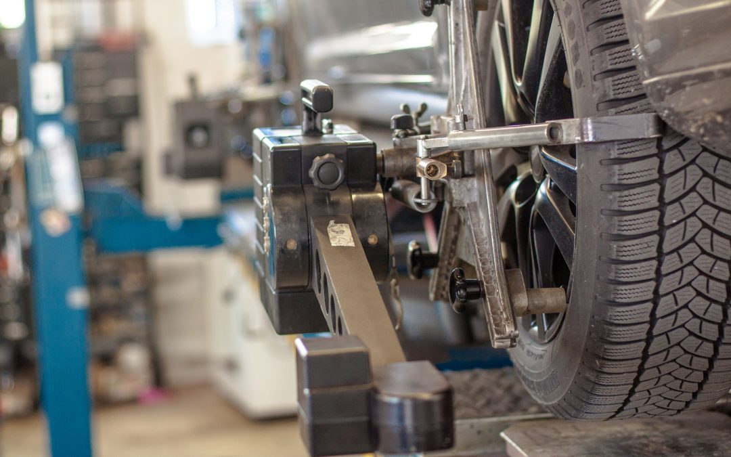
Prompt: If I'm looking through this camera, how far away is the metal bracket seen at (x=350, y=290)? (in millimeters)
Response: The metal bracket seen at (x=350, y=290) is at a depth of 1394 millimeters.

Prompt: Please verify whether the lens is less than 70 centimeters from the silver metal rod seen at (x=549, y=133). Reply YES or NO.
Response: NO

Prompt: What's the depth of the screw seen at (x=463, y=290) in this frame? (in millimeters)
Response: The camera is separated from the screw seen at (x=463, y=290) by 1477 millimeters.

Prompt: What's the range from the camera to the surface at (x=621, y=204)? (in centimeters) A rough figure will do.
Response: The distance from the camera to the surface at (x=621, y=204) is 135 centimeters.

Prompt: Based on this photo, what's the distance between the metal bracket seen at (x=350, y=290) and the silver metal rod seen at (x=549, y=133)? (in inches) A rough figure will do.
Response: The direct distance between the metal bracket seen at (x=350, y=290) and the silver metal rod seen at (x=549, y=133) works out to 10 inches.

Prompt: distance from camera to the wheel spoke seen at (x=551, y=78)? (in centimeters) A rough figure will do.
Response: From where the picture was taken, the wheel spoke seen at (x=551, y=78) is about 152 centimeters away.

